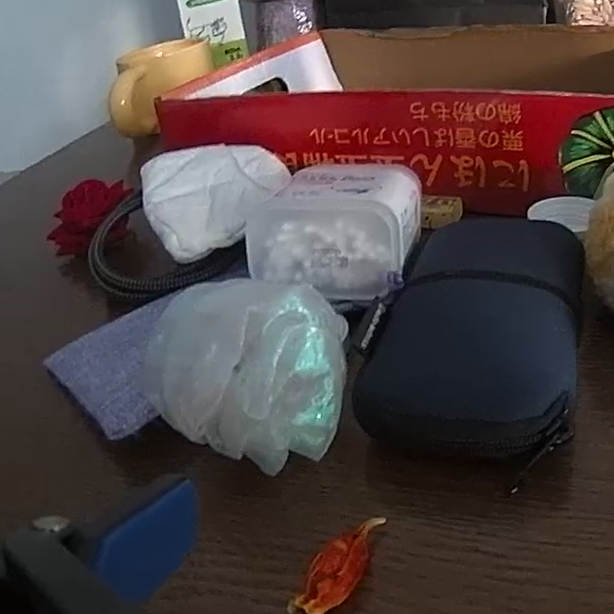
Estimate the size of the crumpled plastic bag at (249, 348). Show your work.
Real size ≈ 5.5 cm
Opposite edges: (231, 458), (261, 281)
Size in the image = √((261 - 231)² + (458 - 281)²) = 180 px
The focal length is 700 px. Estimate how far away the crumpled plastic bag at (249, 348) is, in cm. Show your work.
Depth = focal length · real size / size in the image = 700 · 5.5 / 180 = 21.4 cm
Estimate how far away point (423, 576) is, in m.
0.186
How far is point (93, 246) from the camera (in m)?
0.347
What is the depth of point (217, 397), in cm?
20.0
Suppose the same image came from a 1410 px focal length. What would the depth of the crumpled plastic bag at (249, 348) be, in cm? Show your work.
Depth = focal length · real size / size in the image = 1410 · 5.5 / 180 = 43.1 cm
